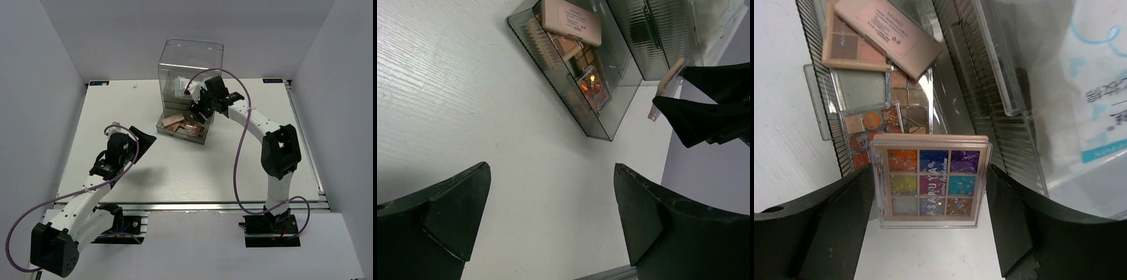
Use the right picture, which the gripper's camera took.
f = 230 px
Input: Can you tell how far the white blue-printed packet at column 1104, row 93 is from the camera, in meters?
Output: 0.100 meters
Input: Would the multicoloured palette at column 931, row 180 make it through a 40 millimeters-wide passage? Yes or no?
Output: no
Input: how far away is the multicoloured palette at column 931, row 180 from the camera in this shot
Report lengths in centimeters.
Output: 14.1 centimeters
